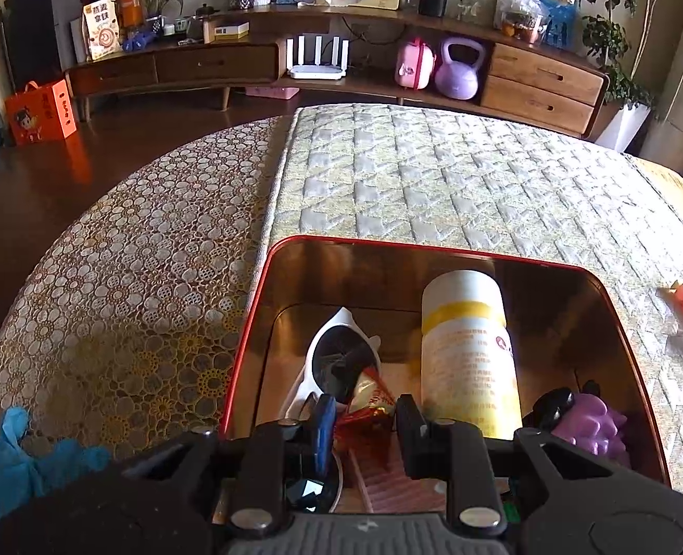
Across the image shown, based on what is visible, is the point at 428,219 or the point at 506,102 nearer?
the point at 428,219

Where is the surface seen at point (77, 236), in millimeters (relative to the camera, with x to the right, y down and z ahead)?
(-234, -41, 288)

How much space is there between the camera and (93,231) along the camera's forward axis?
0.292 metres

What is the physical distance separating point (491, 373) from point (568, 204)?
288 mm

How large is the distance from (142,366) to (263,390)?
81 mm

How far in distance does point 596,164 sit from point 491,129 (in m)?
0.158

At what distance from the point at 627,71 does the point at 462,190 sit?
1677 millimetres

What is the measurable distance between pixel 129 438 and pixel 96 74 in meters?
1.972

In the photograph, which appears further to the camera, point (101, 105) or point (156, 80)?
point (101, 105)

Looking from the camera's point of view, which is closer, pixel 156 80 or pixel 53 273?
pixel 53 273

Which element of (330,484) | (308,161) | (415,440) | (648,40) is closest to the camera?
(415,440)

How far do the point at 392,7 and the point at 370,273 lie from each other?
5.453ft

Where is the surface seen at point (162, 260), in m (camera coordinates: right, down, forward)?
(-0.133, -0.015, 0.269)

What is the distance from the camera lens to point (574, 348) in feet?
0.646

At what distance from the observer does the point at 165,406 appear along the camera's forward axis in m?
0.190

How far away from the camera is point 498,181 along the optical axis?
1.187 ft

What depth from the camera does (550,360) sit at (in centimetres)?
20.9

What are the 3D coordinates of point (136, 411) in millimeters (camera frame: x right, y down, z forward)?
(-116, 71, 187)

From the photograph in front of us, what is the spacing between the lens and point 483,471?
69mm

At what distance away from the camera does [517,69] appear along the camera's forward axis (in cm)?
126.1

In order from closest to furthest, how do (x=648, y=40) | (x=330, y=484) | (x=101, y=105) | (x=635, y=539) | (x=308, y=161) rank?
(x=635, y=539) < (x=330, y=484) < (x=308, y=161) < (x=648, y=40) < (x=101, y=105)

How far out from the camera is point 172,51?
1.362 metres

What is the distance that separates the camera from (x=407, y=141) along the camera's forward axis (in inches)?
15.45
